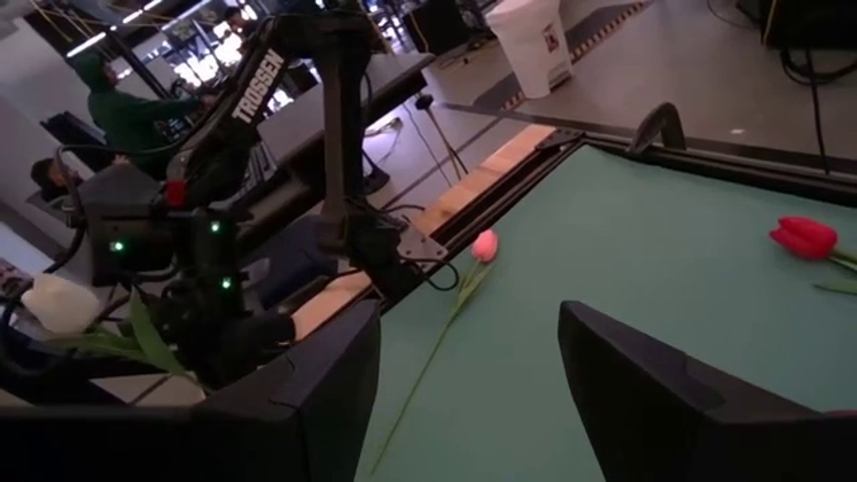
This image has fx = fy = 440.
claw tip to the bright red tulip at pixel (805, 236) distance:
0.43 metres
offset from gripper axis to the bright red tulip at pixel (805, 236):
0.32 metres to the right, then 0.07 metres down
